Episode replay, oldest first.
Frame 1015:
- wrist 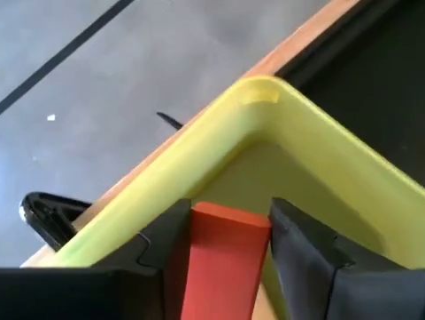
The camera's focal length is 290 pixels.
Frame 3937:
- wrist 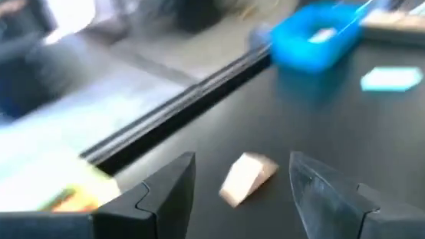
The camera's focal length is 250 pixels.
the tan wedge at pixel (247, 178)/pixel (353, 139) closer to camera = tan wedge at pixel (247, 178)
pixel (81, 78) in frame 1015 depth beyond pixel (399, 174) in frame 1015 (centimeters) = 127.4
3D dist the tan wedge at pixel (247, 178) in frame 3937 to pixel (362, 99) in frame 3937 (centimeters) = 24.2
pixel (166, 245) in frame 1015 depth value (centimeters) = 6.8
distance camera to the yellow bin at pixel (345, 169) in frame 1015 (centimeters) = 15.3
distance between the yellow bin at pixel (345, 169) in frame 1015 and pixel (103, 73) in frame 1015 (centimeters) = 142.5
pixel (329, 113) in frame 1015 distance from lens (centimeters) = 19.9
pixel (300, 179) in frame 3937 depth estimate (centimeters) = 9.2
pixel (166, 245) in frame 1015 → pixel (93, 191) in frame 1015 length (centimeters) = 124.5
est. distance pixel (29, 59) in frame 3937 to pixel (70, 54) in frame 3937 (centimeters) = 125.6
